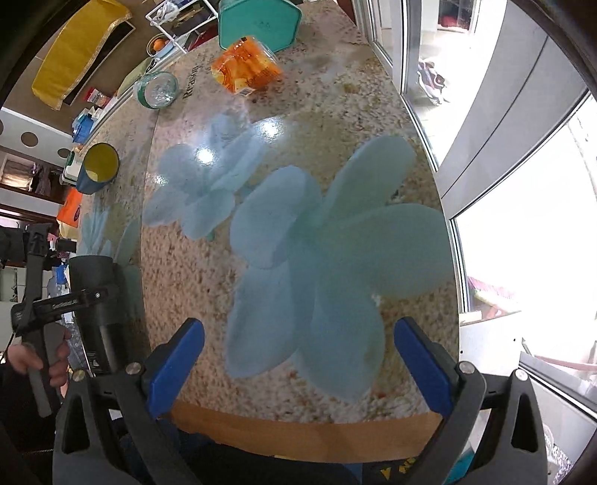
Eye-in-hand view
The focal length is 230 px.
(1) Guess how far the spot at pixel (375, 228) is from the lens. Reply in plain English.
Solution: It's roughly 158 millimetres from the lens.
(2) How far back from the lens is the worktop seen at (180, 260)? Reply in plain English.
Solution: Its depth is about 209 millimetres.
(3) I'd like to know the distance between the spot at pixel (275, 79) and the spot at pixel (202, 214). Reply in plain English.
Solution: About 169 millimetres apart.
